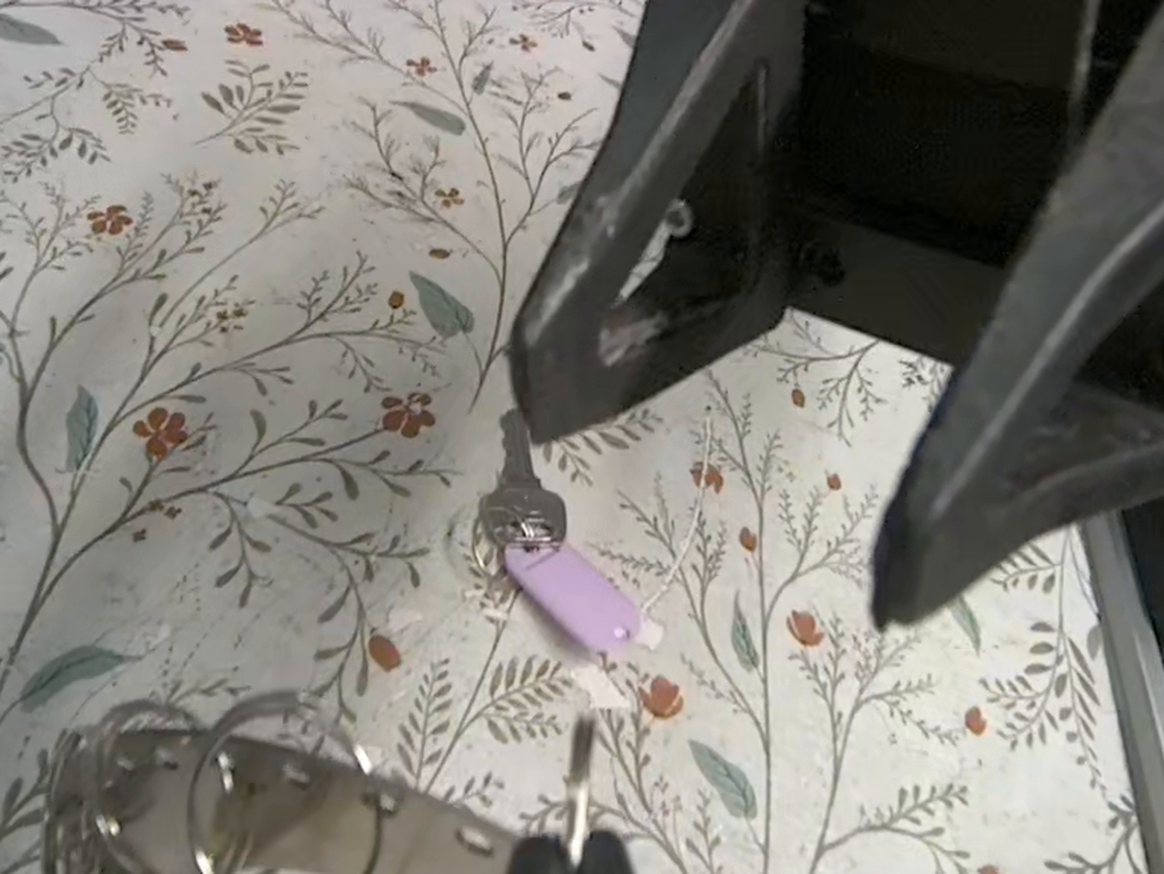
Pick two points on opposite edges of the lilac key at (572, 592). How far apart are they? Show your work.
Physical span ≈ 4.1 cm
Edges: (523, 546), (626, 644)
Span in pixels = √((626 − 523)² + (644 − 546)²) = 142 px
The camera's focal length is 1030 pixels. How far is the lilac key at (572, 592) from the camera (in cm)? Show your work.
Distance = focal length × physical span / span in pixels = 1030 × 4.1 / 142 = 29.7 cm
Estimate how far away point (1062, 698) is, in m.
0.332
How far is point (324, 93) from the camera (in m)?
0.442
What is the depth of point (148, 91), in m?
0.413
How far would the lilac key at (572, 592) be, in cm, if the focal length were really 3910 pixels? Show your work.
Distance = focal length × physical span / span in pixels = 3910 × 4.1 / 142 = 112.9 cm
